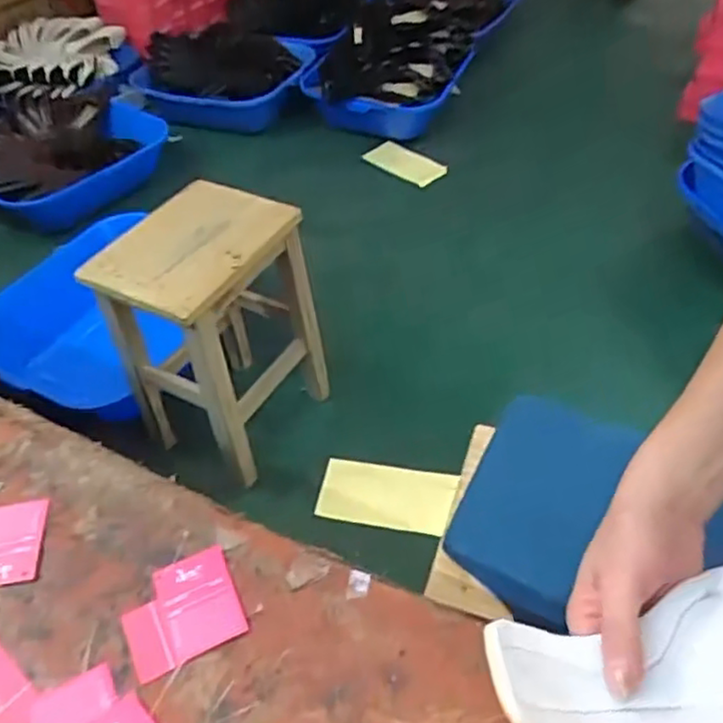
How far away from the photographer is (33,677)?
461 millimetres

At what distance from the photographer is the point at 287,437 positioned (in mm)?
1437

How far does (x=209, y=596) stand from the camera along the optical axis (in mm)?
494

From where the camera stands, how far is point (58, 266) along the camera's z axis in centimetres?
152.5

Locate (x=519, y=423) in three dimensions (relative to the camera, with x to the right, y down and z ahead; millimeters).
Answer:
(196, 76, 823)

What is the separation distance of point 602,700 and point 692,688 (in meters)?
0.051

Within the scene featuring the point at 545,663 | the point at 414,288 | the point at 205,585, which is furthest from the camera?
the point at 414,288

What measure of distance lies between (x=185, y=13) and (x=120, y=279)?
1984mm

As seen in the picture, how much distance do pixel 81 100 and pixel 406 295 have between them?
1.239m

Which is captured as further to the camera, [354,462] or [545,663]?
[354,462]

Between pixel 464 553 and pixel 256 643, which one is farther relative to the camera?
pixel 464 553

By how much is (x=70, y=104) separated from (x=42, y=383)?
101.4cm

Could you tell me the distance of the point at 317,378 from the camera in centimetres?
142.5

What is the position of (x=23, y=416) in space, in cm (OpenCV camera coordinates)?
(-31.6, 5.1, 62.2)

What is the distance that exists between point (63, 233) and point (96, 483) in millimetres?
1686

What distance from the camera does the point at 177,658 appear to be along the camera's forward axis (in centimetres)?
46.5

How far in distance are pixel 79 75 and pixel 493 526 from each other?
88.62 inches

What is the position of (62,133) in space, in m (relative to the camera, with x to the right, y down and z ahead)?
(-0.915, -0.697, 2.034)

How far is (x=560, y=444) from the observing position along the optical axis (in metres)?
0.821

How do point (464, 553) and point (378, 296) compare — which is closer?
point (464, 553)

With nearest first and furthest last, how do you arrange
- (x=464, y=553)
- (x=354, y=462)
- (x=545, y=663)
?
(x=545, y=663) < (x=464, y=553) < (x=354, y=462)

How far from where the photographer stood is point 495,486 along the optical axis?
2.487 ft

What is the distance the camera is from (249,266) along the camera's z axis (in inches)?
42.93
